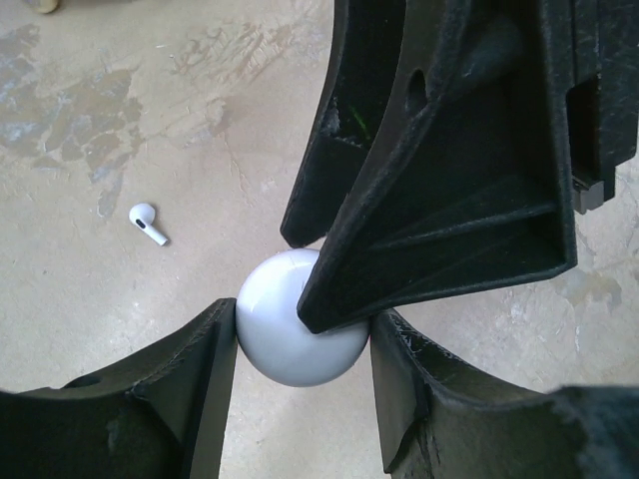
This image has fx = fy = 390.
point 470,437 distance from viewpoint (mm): 51
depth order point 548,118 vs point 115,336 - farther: point 115,336
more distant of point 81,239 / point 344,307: point 81,239
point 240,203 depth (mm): 273
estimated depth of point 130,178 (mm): 275
